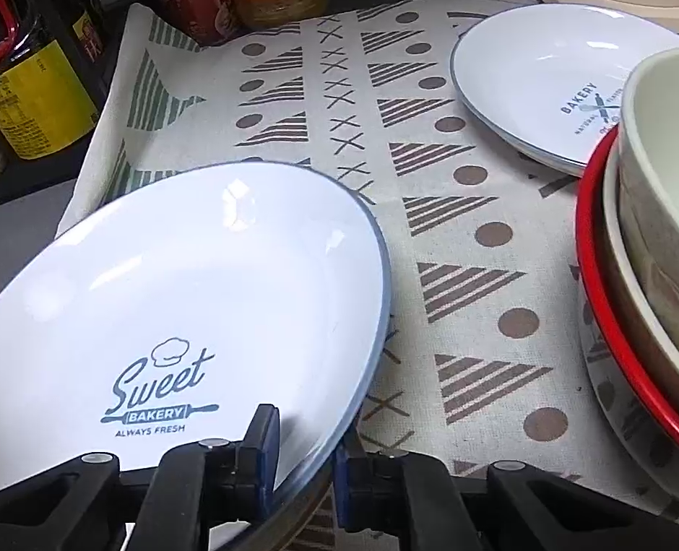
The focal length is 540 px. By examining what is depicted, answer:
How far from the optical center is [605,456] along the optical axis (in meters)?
0.17

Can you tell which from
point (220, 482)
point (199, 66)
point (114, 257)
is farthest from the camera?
point (199, 66)

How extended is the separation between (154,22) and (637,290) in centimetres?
37.3

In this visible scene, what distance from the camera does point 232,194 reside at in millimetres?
217

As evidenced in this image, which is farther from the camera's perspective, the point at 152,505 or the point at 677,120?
the point at 677,120

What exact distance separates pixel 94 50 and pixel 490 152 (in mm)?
263

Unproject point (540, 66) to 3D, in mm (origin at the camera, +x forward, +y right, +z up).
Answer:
(300, 126, 130)

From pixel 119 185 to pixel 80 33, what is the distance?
110 millimetres

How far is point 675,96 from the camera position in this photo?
5.62 inches

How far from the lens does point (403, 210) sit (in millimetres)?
259

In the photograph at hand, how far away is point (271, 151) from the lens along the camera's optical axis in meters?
0.31

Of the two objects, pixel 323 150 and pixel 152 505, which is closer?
pixel 152 505

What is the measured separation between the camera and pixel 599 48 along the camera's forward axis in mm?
296

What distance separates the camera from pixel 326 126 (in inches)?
12.28

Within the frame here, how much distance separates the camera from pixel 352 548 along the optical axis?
170mm

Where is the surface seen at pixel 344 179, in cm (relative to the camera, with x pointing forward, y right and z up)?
(28.0, 0.3, 5.1)

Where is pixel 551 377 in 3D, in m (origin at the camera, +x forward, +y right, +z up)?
(0.196, 0.084, -0.039)

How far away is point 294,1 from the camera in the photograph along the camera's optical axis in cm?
38.6

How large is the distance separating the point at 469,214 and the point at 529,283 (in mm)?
46

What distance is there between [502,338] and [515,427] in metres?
0.04

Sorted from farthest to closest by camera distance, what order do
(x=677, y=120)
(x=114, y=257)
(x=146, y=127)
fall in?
(x=146, y=127), (x=114, y=257), (x=677, y=120)

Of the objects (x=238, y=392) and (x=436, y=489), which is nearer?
(x=436, y=489)

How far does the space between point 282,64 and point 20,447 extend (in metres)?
0.31
